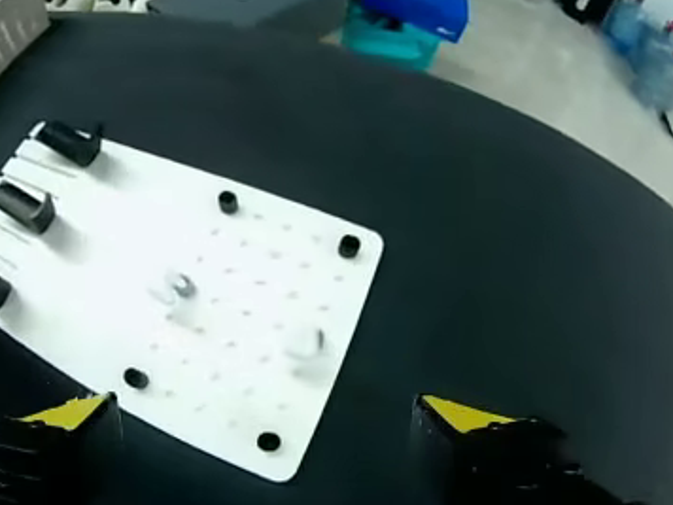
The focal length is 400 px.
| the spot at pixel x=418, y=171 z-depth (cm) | 29 |
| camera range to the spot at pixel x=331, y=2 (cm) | 65 |
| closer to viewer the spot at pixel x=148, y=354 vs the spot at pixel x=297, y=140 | spot at pixel x=148, y=354 |
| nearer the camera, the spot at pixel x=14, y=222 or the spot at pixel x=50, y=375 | spot at pixel x=50, y=375 |
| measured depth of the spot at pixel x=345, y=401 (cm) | 22 |
